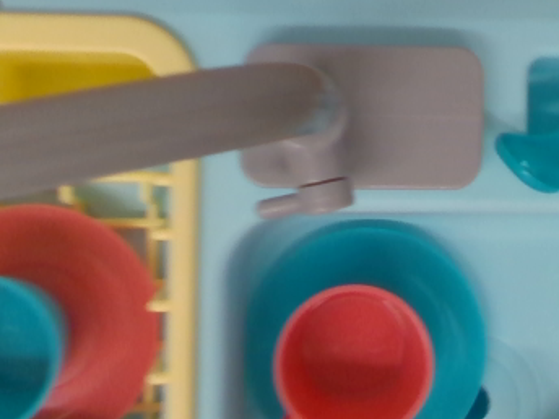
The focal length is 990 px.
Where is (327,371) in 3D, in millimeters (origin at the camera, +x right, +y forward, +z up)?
(20, 410, -66)

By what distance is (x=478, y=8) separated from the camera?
1.122 feet

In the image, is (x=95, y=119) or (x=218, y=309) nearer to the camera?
(x=95, y=119)

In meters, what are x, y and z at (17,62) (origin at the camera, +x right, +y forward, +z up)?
(-0.093, 0.365, 0.053)

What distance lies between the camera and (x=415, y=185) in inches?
13.14

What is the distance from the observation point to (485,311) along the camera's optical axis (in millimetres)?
411

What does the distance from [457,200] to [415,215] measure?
5.8 cm

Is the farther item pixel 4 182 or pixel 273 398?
pixel 273 398

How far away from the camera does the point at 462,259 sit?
40.9 centimetres

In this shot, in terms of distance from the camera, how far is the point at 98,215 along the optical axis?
407mm

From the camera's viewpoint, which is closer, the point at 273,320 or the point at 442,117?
the point at 442,117

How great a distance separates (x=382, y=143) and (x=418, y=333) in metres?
0.081

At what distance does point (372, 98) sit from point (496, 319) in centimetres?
13.2

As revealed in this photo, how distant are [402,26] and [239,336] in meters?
0.136

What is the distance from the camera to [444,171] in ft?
1.092

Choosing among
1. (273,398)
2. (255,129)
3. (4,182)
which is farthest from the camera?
(273,398)

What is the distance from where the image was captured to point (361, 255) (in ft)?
1.322

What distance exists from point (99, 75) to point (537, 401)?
22.1 cm

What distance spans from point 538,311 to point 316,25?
6.23 inches

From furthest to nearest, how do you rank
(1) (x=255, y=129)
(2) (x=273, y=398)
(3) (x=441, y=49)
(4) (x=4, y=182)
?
(2) (x=273, y=398)
(3) (x=441, y=49)
(1) (x=255, y=129)
(4) (x=4, y=182)

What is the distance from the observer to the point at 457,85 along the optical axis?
1.081 feet

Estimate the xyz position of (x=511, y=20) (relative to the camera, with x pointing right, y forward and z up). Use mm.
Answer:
(81, 342, 67)

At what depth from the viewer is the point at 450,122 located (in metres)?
0.331
